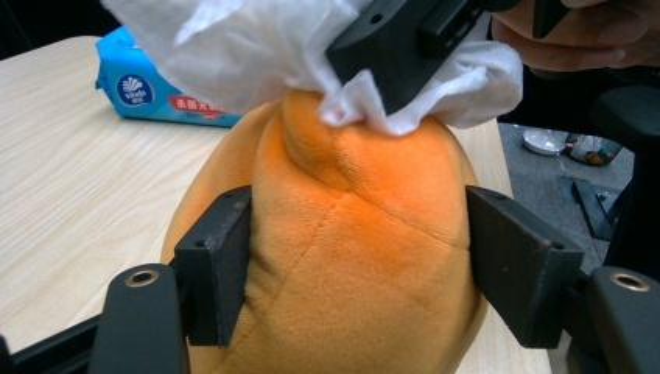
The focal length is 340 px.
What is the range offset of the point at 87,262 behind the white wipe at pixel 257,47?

Around 4.7 in

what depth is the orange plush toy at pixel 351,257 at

Around 2.9 in

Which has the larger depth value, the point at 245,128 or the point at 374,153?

The point at 245,128

